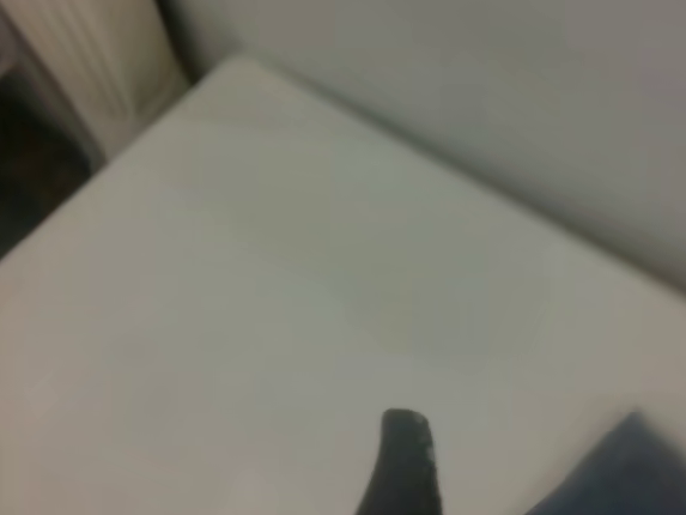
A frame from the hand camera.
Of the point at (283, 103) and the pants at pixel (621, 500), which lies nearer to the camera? The pants at pixel (621, 500).
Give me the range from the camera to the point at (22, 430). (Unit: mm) About 697 millimeters.
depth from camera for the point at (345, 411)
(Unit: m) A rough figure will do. About 0.63 meters.
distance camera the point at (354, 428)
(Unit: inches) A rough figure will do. About 25 inches.
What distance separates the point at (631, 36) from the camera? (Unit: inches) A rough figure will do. About 19 inches.
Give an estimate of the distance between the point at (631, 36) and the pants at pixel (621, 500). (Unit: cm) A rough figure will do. About 33 centimeters.
